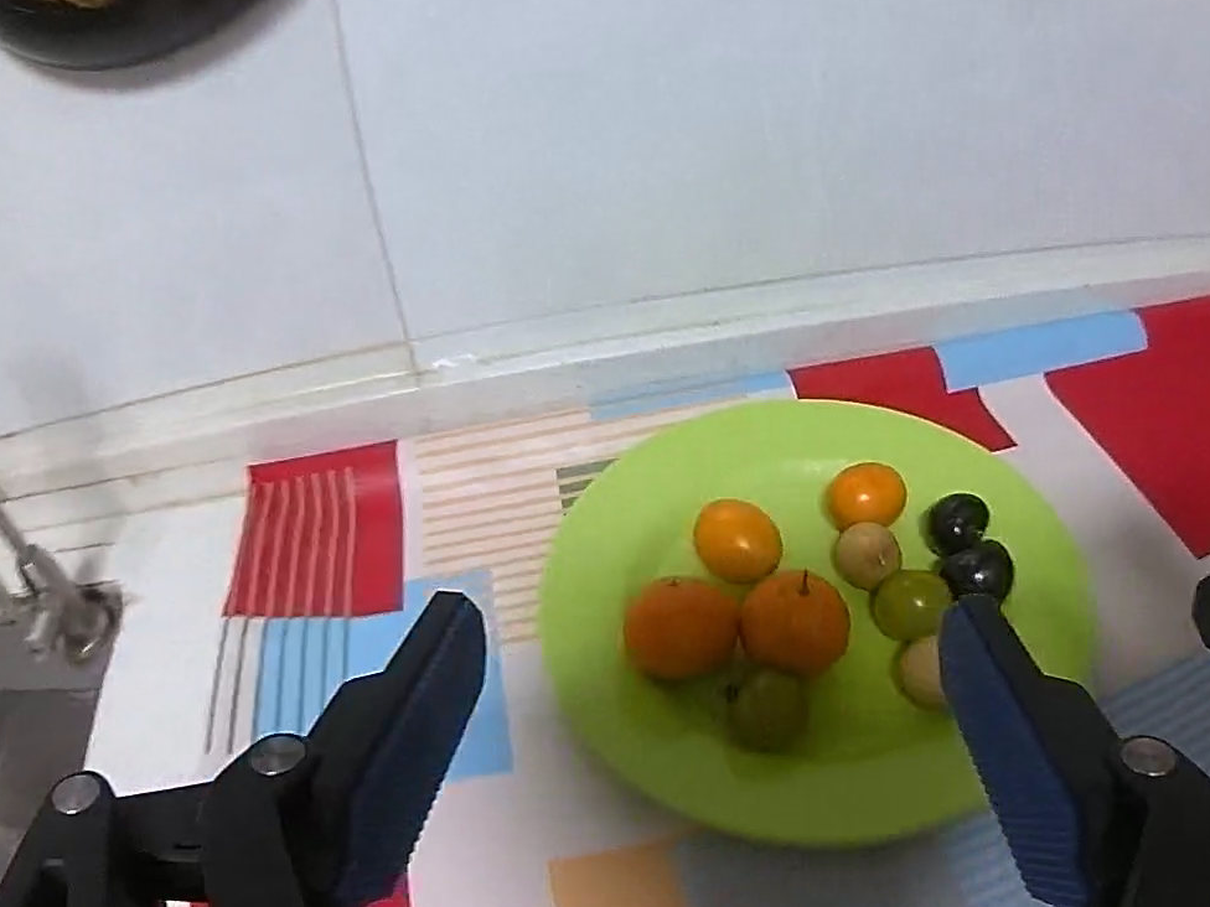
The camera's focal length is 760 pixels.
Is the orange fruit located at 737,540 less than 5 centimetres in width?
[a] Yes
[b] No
[a] Yes
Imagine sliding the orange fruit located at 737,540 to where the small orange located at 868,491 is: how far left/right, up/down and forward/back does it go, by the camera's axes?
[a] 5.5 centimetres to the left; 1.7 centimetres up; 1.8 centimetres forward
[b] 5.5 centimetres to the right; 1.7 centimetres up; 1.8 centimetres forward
[b] 5.5 centimetres to the right; 1.7 centimetres up; 1.8 centimetres forward
